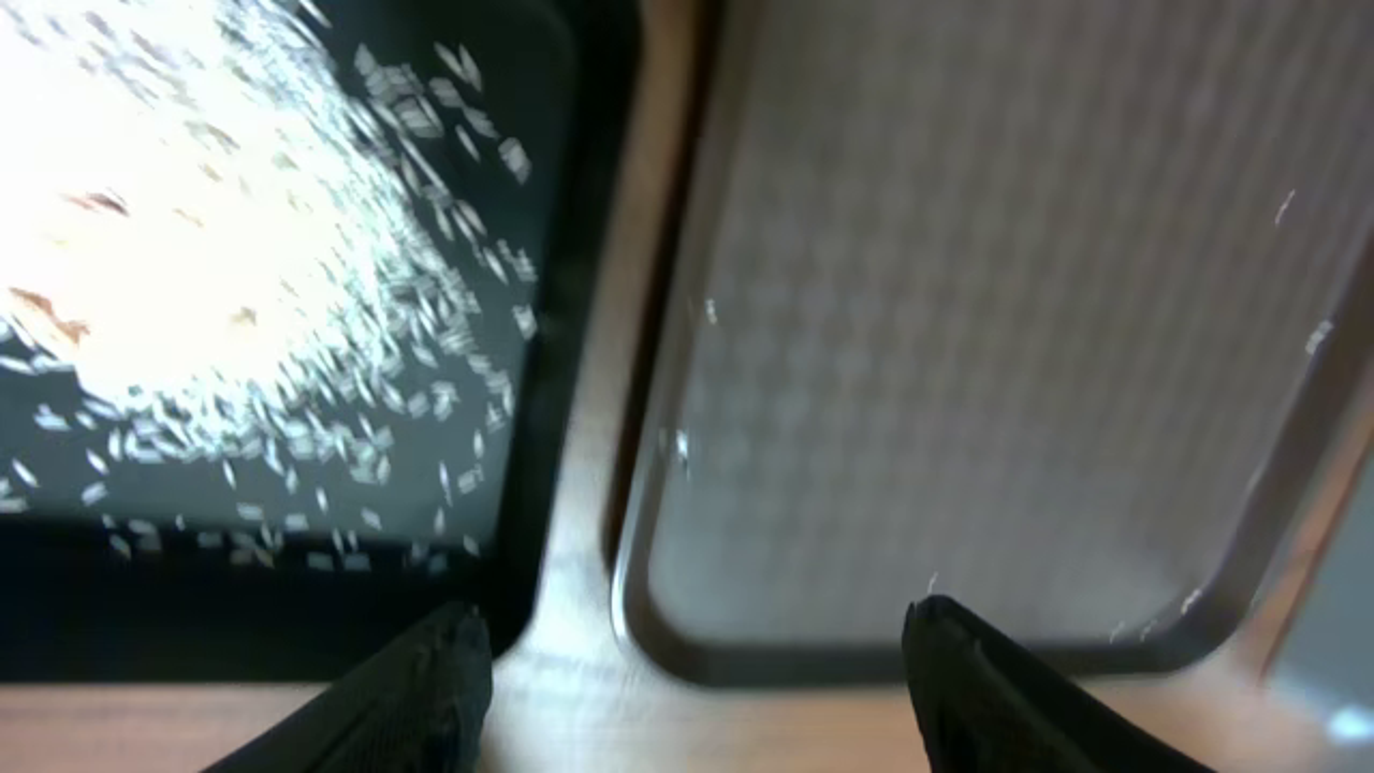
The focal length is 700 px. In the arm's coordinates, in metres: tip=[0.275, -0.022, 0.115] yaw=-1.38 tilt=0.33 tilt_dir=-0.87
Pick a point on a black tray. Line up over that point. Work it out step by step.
Black tray: at (174, 615)
Where the gripper would land: (575, 390)
Gap right in the picture ≈ -0.109 m
Gap up in the picture ≈ -0.053 m
Picture right, in the arm's axes = (cos(yaw), sin(yaw)) = (cos(-1.38), sin(-1.38)) = (0.190, -0.982)
Picture up, in the arm's axes = (-sin(yaw), cos(yaw)) = (0.982, 0.190)
Move = gap right * picture right + gap up * picture up = -0.109 * (0.190, -0.982) + (-0.053) * (0.982, 0.190) = (-0.073, 0.097) m
Goal = tip + move = (0.275, -0.022) + (-0.073, 0.097) = (0.202, 0.075) m
Distance to move = sqrt((-0.073)^2 + 0.097^2) = 0.121 m
Lined up already (within 0.02 m)? 0.121 >= 0.02, so no
